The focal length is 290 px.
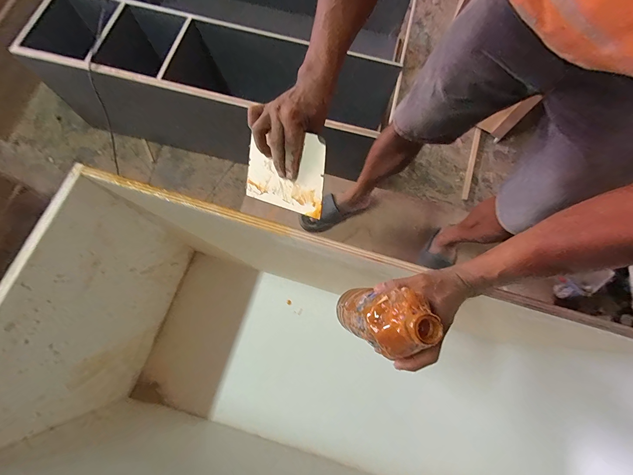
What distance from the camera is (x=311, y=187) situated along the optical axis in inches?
16.96

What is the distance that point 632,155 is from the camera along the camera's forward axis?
17.14 inches

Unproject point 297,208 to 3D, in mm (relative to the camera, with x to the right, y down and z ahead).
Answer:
(-30, -46, 457)

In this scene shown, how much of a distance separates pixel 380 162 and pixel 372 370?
2.445 ft

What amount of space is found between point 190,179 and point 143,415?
1599 millimetres

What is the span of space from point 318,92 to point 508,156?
2.27 m

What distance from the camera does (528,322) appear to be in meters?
0.93

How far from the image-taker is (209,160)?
208.8cm

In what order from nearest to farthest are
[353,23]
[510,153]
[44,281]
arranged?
1. [353,23]
2. [44,281]
3. [510,153]

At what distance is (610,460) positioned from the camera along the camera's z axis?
2.012 ft

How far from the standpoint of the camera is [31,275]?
0.48m

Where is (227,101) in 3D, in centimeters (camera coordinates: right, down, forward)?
(-49.3, -74.8, 158.7)

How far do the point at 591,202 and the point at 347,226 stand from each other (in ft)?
2.58

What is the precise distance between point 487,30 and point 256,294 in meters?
0.89

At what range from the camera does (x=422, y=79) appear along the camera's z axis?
610mm

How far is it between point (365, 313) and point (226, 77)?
206.2cm

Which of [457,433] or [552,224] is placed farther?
[457,433]

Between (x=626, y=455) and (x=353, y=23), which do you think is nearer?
(x=353, y=23)

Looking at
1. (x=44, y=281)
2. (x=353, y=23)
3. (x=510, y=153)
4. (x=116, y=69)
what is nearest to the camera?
(x=353, y=23)

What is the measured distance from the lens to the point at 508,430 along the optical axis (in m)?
0.81

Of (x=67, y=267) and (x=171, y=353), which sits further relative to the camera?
(x=171, y=353)

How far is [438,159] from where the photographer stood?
2151 mm

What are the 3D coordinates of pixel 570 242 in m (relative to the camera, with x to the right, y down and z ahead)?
(0.290, 0.006, 0.329)
